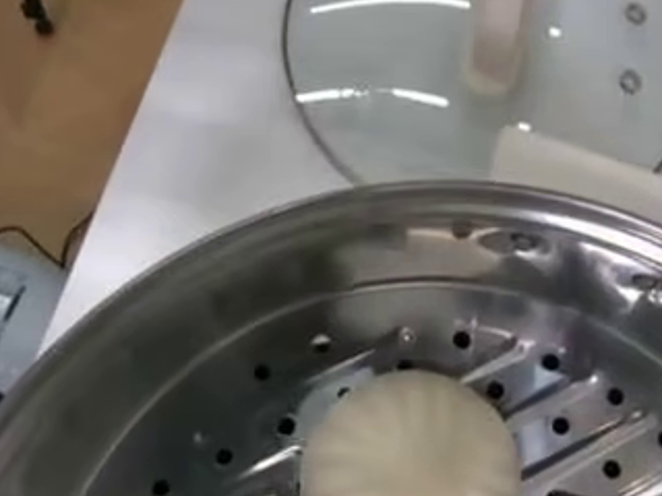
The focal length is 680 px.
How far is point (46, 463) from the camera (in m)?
0.209
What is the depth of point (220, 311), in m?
0.232
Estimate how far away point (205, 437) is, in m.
0.252
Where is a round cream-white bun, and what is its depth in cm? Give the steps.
Location: (412, 455)
Opposite edges: (301, 469), (518, 469)
Span in the image = 518 - 301 = 217 px
True span ≈ 7.0 cm
Distance = focal length · true span / span in the image = 680 · 7.0 / 217 = 21.9 cm
